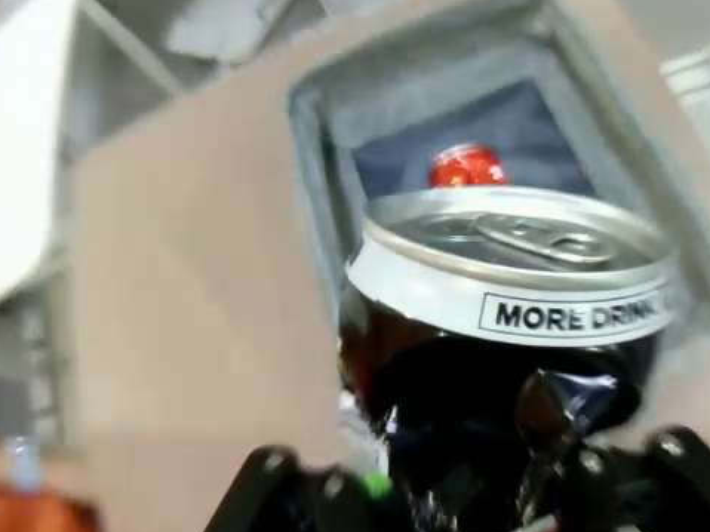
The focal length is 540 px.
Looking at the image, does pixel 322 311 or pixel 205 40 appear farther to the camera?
pixel 205 40

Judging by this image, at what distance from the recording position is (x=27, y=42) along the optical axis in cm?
74.1

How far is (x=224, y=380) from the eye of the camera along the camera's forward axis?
42.4 cm

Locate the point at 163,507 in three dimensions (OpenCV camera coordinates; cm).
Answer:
(-16.7, 20.5, 41.0)

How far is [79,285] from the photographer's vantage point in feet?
1.697

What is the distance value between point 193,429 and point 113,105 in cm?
187.0

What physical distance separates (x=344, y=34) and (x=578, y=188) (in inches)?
10.78

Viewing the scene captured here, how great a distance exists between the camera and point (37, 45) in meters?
0.721

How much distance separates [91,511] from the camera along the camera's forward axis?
18.13 inches

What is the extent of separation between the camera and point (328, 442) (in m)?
0.380

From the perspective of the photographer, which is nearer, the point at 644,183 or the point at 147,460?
the point at 644,183

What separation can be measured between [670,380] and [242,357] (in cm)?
32.2

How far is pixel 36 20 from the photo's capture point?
2.489 ft

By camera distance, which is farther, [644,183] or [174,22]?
[174,22]

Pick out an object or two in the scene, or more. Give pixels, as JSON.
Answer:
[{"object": "dark can", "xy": [509, 344]}]

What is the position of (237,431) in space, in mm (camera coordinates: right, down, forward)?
(-94, 131, 407)

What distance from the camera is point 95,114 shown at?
1.941m

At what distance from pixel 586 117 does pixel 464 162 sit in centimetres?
11.2
